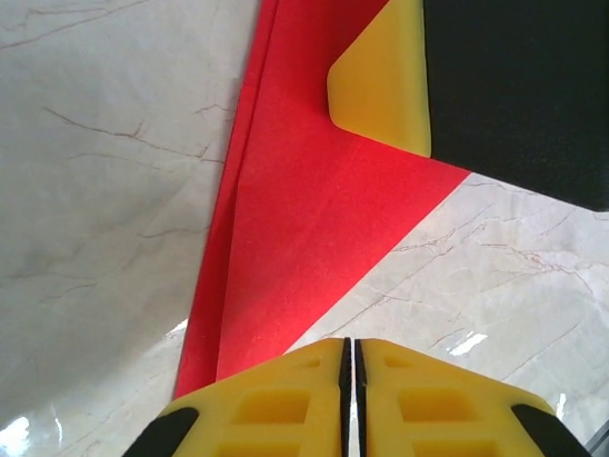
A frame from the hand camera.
<question>Along the approach axis only, how far from the fingertips to the paper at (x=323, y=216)?</question>
<answer>roughly 40 millimeters</answer>
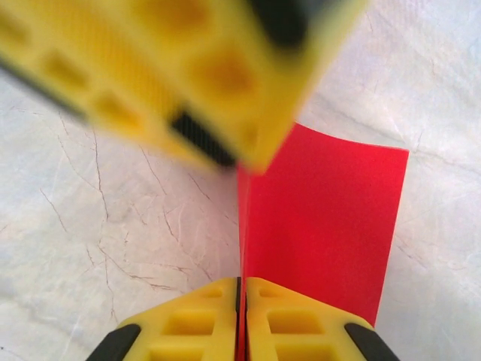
<question>Along the approach axis only, how far from the fingertips to the paper at (x=323, y=217)?</question>
<answer>roughly 54 millimeters</answer>
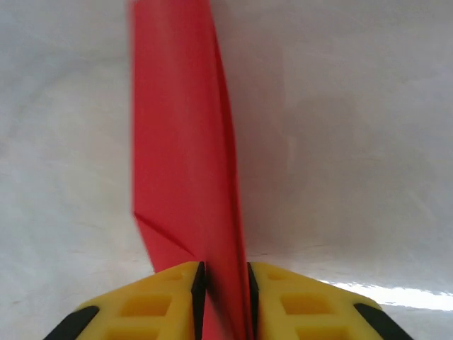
<question>Along the approach axis only, how far from the fingertips to the paper plane at (x=185, y=163)?</question>
<answer>roughly 46 millimeters</answer>
